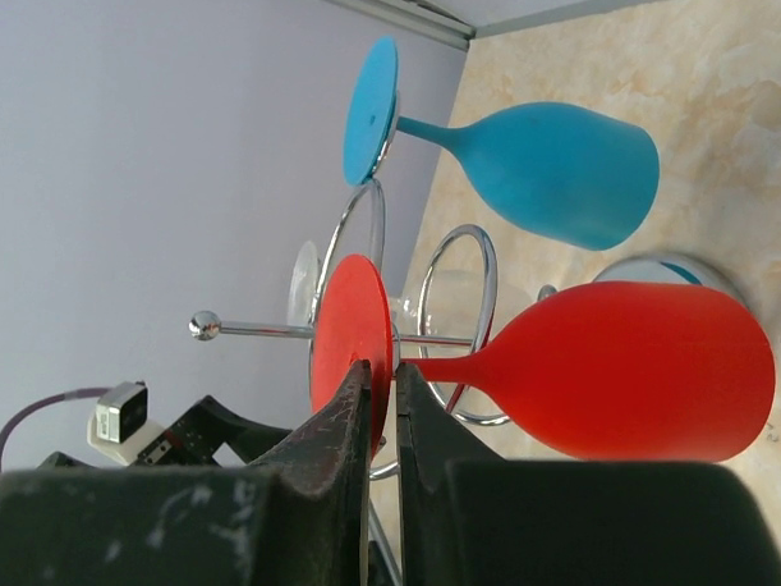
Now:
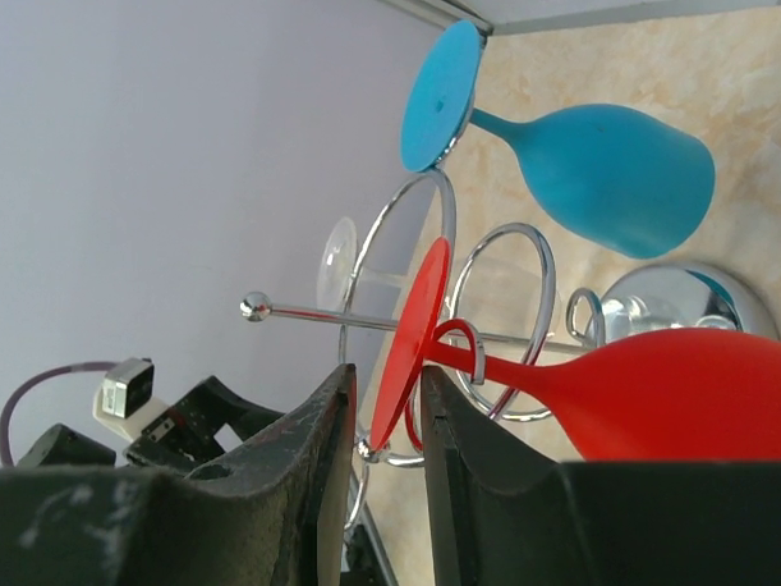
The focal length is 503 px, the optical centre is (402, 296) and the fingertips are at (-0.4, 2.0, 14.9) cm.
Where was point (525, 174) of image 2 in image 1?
[471, 178]
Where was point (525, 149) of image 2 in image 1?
[466, 153]
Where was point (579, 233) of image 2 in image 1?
[535, 231]
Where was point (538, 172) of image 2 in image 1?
[482, 174]
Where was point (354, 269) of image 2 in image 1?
[318, 287]
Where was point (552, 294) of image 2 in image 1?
[494, 290]
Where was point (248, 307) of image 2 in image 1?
[196, 327]
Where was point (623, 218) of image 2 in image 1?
[571, 212]
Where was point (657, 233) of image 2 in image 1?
[609, 224]
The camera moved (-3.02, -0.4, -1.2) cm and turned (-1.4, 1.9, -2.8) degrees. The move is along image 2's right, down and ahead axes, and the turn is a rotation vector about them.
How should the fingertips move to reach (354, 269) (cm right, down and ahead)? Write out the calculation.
Match in image 1: (318, 287)
Lens distortion: small
Corrected for the turn = (318, 287) rotated by (1.4, -1.9, 2.8) degrees = (302, 270)
Disparity in x = 302 - 354 = -52 px
Pixels from centre = 302 - 402 = -100 px
Depth = (focal length * move right - pixels from centre * move ahead) / disparity = (503 * (-3.02) - (-100) * (-1.2)) / (-52) = (-1519.06 - 120) / (-52) = -1639.06 / (-52) = 31.5 cm
Right of the camera = (x - centre x) * depth / focal length = (354 - 402) * 31.5 / 503 = -3.0 cm
Down from the camera = (y - centre y) * depth / focal length = (269 - 296) * 31.5 / 503 = -1.7 cm
Offset = (right, down, depth) - fingertips = (-3.0, -1.7, 31.5) - (-0.4, 2.0, 14.9) = (-2.6, -3.7, 16.6) cm
Between the fingers? no
